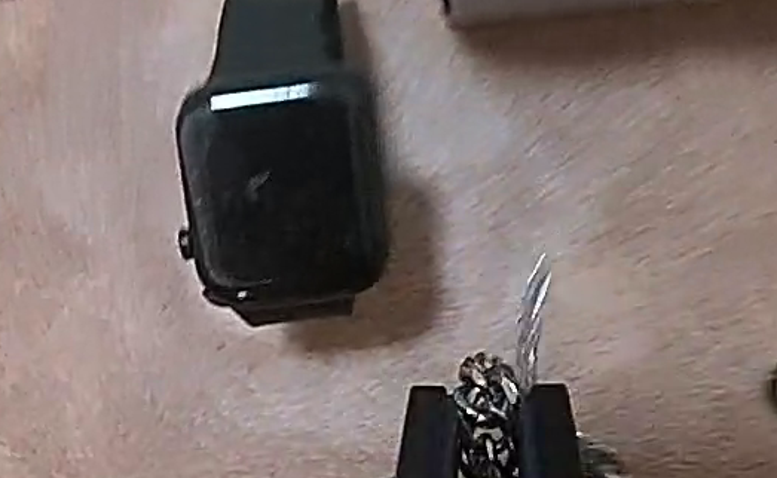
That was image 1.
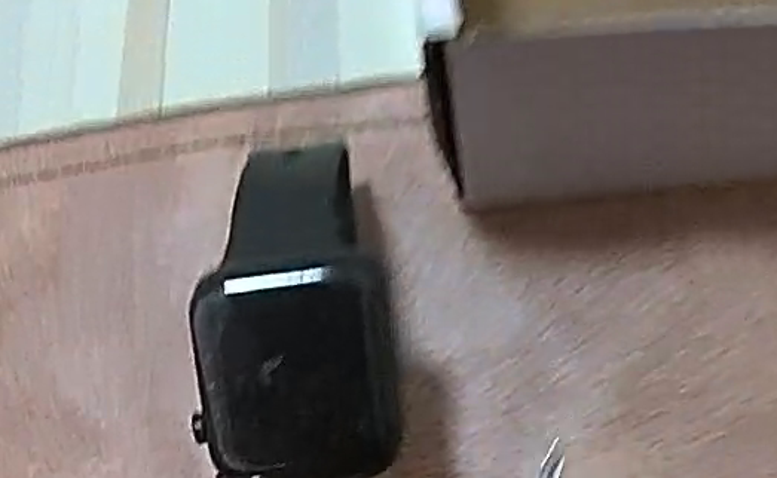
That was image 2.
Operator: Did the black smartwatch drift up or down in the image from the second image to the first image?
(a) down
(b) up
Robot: (b) up
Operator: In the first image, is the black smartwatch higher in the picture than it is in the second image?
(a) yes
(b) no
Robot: (a) yes
